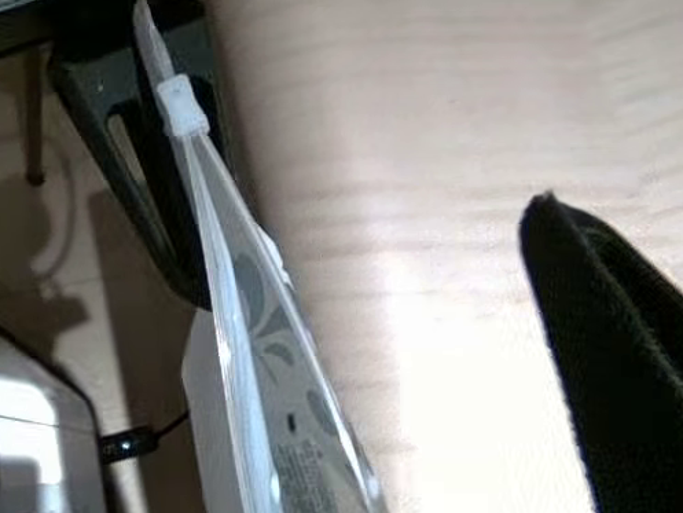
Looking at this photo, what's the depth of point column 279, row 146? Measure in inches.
The camera is 13.2in from point column 279, row 146.
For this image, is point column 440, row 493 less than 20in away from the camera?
yes
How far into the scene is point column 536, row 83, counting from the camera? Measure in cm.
That's 35.6cm.
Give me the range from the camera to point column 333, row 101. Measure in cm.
33.6cm.
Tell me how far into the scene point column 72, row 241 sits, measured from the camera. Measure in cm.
I'd say 106.8cm.
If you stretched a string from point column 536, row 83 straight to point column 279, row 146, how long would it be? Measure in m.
Approximately 0.100m.
